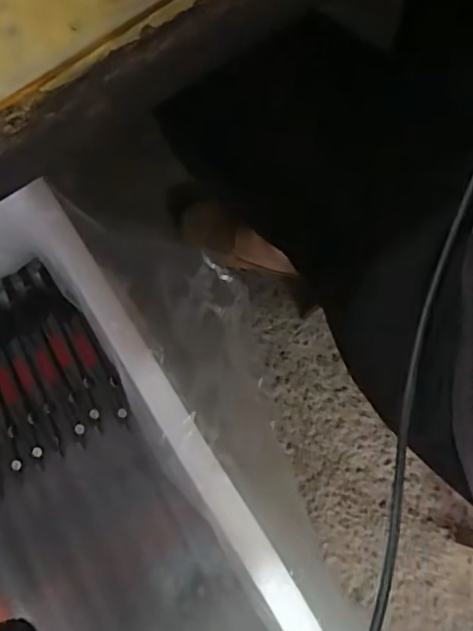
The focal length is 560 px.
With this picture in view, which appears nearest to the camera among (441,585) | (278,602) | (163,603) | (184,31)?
(184,31)

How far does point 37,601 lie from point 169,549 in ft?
0.29

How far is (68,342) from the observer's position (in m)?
0.40

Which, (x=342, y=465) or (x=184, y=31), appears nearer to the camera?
(x=184, y=31)

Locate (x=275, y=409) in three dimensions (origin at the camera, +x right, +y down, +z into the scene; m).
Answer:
(0.053, 0.127, 0.804)

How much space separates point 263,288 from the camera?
2.668 ft

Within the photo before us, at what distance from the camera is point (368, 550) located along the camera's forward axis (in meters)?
0.78

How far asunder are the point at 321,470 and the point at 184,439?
1.840ft

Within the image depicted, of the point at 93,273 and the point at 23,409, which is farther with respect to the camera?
the point at 23,409

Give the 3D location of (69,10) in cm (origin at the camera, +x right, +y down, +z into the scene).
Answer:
(-5.5, -10.1, 17.1)

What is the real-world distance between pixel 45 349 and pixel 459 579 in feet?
2.13

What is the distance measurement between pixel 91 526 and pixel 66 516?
1.9cm

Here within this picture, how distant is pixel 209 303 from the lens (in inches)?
17.94

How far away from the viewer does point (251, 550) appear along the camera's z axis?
0.27 metres

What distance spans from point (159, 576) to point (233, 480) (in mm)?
152

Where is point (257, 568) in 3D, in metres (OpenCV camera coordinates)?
(0.009, 0.114, 0.270)

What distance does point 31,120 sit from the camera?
0.18m

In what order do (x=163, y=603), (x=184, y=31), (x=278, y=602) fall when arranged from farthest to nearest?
(x=163, y=603) > (x=278, y=602) > (x=184, y=31)

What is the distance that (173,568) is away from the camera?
0.39 metres

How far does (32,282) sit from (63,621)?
0.729ft

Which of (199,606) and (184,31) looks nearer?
(184,31)

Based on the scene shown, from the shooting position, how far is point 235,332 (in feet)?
1.55

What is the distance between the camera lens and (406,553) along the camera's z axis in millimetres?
786
